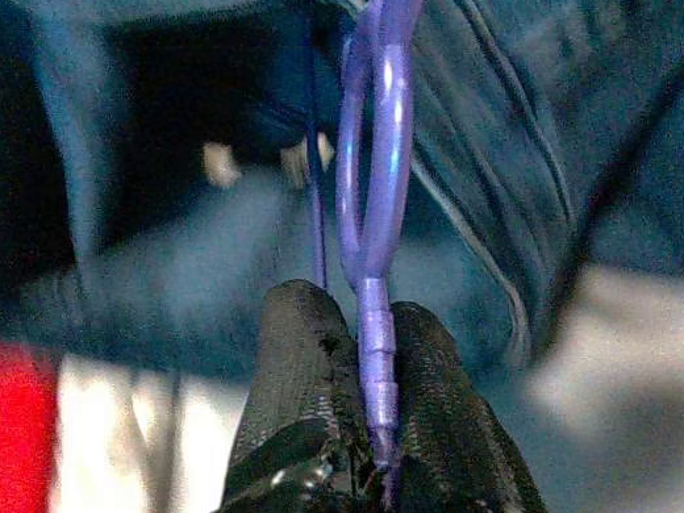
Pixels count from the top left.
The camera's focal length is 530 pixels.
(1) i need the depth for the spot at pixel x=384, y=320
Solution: 7.4 centimeters
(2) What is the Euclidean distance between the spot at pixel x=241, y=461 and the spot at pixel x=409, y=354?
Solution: 2.7 centimeters
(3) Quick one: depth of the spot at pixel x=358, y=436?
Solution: 6.1 centimeters
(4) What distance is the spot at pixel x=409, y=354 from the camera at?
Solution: 7.4 centimeters
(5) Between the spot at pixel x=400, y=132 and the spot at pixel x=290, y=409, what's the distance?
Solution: 4.0 centimeters
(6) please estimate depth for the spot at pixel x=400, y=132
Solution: 7.4 centimeters
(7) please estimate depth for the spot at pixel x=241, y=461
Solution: 5.9 centimeters
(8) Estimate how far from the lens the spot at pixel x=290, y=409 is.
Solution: 6.2 centimeters
